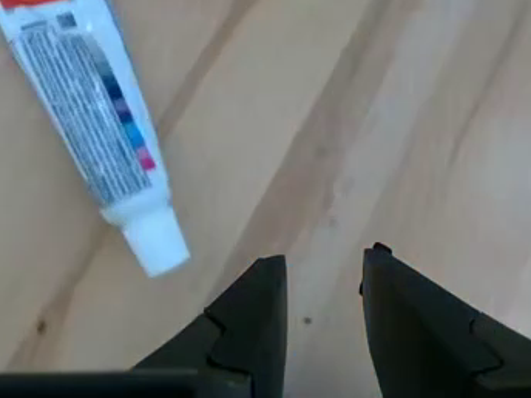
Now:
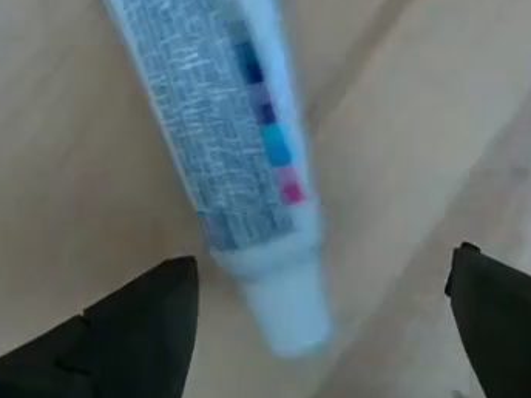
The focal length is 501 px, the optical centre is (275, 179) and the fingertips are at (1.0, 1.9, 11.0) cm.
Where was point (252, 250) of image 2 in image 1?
[125, 201]
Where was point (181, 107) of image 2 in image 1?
[70, 116]
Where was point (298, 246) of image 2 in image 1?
[155, 197]
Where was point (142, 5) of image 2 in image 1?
[41, 58]
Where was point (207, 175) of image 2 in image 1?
[91, 155]
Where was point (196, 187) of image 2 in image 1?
[85, 164]
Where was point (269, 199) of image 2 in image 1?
[133, 168]
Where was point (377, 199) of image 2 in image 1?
[220, 176]
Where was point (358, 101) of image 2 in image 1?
[197, 114]
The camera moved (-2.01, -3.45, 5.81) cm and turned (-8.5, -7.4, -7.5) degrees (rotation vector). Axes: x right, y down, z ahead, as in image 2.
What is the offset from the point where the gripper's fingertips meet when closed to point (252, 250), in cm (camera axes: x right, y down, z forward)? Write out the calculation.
Match in image 1: (125, 201)
Lens distortion: small
With the camera's turn undone = (125, 201) rotated by (8.5, 7.4, 7.5) degrees = (196, 112)
Shift in y = 112 - 250 = -138 px
Pixels from centre = 112 - 179 = -67 px
Depth = (focal length · move down - pixels from centre · move ahead) / shift = (501 · (-3.45) - (-67) · 5.81) / (-138) = (-1728.45 - (-389.27)) / (-138) = -1339.18 / (-138) = 9.7 cm
Right of the camera = (x - centre x) · depth / focal length = (252 - 275) · 9.7 / 501 = -0.4 cm
Down from the camera = (y - centre y) · depth / focal length = (250 - 179) · 9.7 / 501 = 1.4 cm
Offset = (right, down, depth) - fingertips = (-0.4, 1.4, 9.7) - (1.0, 1.9, 11.0) = (-1.4, -0.5, -1.3) cm
Between the fingers? yes
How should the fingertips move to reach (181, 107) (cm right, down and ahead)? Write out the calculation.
Match in image 1: (70, 116)
Lens distortion: small
With the camera's turn undone = (70, 116) rotated by (8.5, 7.4, 7.5) degrees = (151, 21)
Shift in y = 21 - 107 = -86 px
Pixels from centre = 21 - 179 = -158 px
Depth = (focal length · move down - pixels from centre · move ahead) / shift = (501 · (-3.45) - (-158) · 5.81) / (-86) = (-1728.45 - (-917.98)) / (-86) = -810.47 / (-86) = 9.4 cm
Right of the camera = (x - centre x) · depth / focal length = (181 - 275) · 9.4 / 501 = -1.8 cm
Down from the camera = (y - centre y) · depth / focal length = (107 - 179) · 9.4 / 501 = -1.4 cm
Offset = (right, down, depth) - fingertips = (-1.8, -1.4, 9.4) - (1.0, 1.9, 11.0) = (-2.8, -3.3, -1.6) cm
Between the fingers? no
